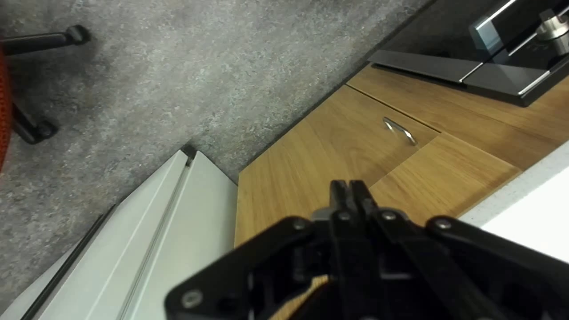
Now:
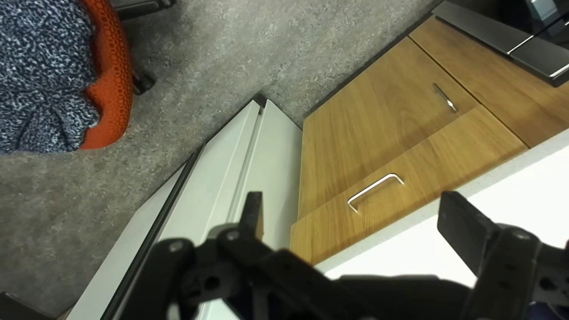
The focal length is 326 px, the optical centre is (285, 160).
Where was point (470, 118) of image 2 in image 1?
[435, 145]
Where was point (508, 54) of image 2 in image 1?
[461, 82]
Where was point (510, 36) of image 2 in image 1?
[458, 67]
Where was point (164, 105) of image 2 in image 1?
[68, 157]
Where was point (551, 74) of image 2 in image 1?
[519, 92]
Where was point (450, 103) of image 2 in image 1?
[408, 134]
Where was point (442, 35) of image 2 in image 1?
[382, 78]
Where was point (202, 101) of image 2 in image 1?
[117, 153]
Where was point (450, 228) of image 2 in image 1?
on the gripper
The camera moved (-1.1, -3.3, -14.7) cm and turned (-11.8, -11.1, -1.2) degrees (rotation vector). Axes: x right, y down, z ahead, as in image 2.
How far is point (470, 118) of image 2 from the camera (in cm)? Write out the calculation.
Same point in image 1: (435, 145)
Lens distortion: small
Without the rotation = (435, 145) rotated by (11.8, 11.1, 1.2) degrees = (528, 74)
Parallax in x = 528 − 470 = 58 px
Pixels from centre = 528 − 285 = 243 px
Depth = (focal length × move right − pixels from centre × move ahead) / parallax = (326 × (-1.1) − 243 × (-14.7)) / 58 = (-358.6 − (-3572.1)) / 58 = 3213.5 / 58 = 55.4 cm
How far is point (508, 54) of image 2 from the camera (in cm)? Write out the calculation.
Same point in image 1: (461, 82)
Lens distortion: small
Without the rotation = (461, 82) rotated by (11.8, 11.1, 1.2) degrees = (576, -7)
Parallax in x = 576 − 508 = 68 px
Pixels from centre = 576 − 285 = 291 px
Depth = (focal length × move right − pixels from centre × move ahead) / parallax = (326 × (-1.1) − 291 × (-14.7)) / 68 = (-358.6 − (-4277.7)) / 68 = 3919.1 / 68 = 57.6 cm
